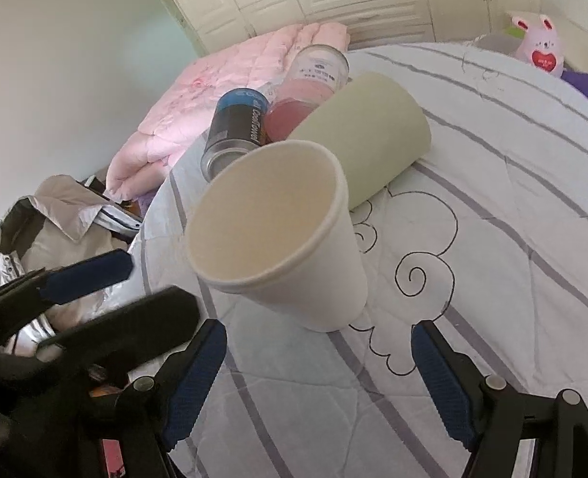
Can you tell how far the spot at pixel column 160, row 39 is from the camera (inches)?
About 97.2 inches.
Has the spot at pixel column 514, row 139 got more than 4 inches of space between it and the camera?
Yes.
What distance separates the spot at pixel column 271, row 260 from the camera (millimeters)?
About 98 millimeters.
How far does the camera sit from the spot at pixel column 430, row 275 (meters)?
About 0.158 meters.
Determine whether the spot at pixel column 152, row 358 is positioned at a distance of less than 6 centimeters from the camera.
No.
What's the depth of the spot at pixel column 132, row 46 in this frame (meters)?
About 2.208 meters.
